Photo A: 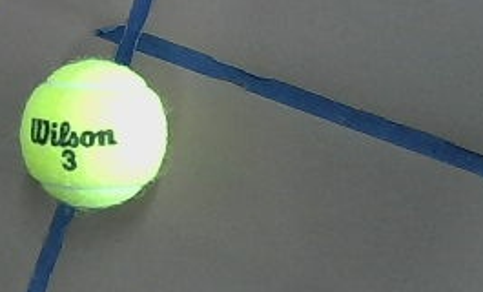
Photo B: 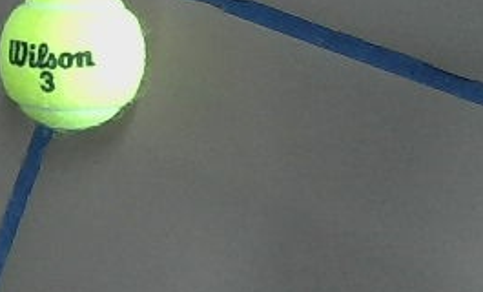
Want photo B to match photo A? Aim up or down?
up
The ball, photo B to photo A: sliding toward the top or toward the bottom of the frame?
toward the bottom
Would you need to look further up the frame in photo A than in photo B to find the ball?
no
